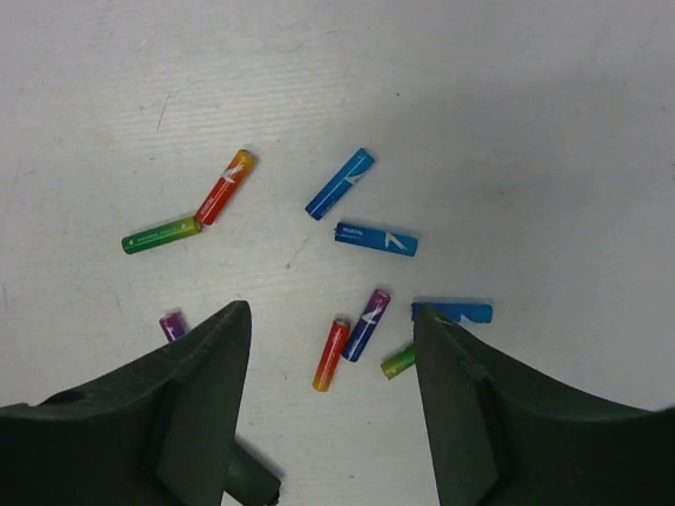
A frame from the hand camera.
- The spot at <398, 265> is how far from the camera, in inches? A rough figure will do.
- I'd say 10 inches.
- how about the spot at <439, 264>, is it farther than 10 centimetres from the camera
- Yes
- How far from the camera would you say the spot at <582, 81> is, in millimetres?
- The depth is 224 millimetres.
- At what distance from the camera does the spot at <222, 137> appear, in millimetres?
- Around 240 millimetres.
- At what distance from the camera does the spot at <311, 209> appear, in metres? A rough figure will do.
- Close to 0.24 metres.
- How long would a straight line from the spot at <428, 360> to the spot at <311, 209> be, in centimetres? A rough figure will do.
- Best guess: 13 centimetres.
